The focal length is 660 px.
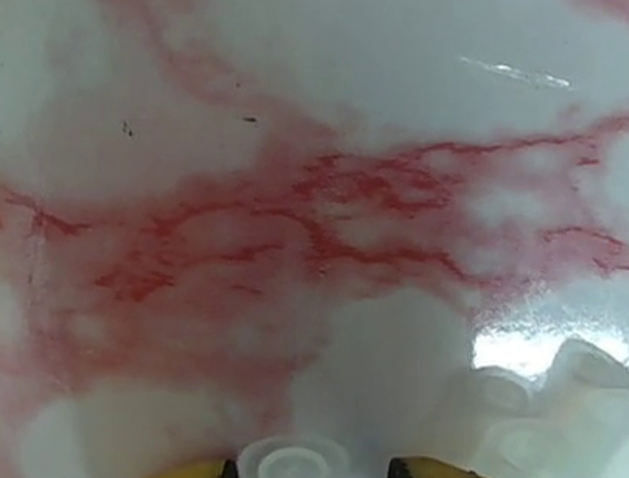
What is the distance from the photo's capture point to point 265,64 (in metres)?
0.07

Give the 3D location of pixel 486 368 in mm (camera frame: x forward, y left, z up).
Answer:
(91, -24, -19)

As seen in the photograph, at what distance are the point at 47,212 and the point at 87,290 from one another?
0.44 inches

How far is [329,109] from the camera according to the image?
73 millimetres

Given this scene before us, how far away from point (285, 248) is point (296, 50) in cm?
2.4

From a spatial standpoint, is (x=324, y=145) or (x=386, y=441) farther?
(x=386, y=441)

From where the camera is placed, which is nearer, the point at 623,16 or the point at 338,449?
the point at 623,16

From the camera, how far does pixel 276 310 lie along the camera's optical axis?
0.273 ft

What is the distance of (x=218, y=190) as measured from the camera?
0.249 ft

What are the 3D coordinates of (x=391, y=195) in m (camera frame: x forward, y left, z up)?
(0.078, -0.009, 0.005)

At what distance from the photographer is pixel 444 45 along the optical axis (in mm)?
71

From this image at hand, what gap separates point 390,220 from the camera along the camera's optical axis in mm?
80

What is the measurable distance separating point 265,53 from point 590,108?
0.133 ft

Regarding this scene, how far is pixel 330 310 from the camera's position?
0.08 meters

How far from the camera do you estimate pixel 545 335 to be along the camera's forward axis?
0.09 m

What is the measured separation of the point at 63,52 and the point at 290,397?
0.175ft

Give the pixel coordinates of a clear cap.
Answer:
[295,477]
